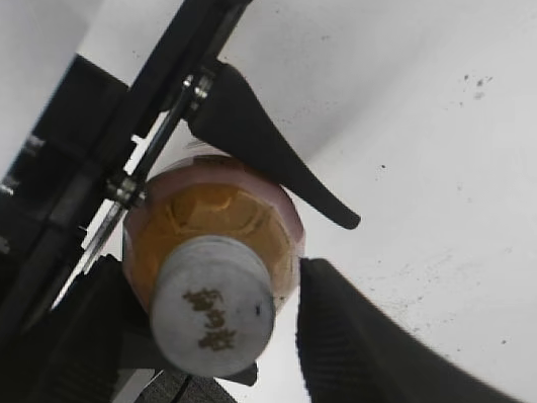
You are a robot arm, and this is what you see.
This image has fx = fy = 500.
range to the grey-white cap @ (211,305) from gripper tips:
0.01 metres.
